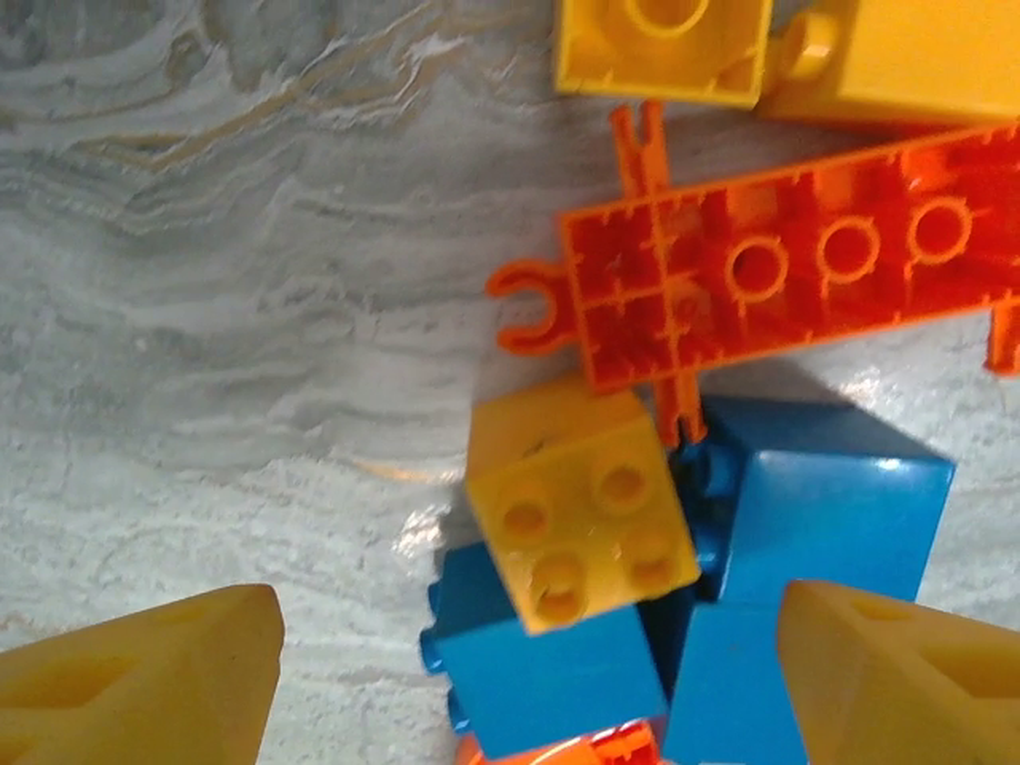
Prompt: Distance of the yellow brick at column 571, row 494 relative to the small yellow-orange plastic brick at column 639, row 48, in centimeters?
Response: Straight line: 7.1 centimetres.

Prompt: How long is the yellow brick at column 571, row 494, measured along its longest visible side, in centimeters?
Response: I'd say 4.5 centimetres.

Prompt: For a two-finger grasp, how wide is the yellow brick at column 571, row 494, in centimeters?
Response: Best guess: 3.1 centimetres.

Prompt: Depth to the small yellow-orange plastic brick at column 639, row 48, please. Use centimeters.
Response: 9.6 centimetres.

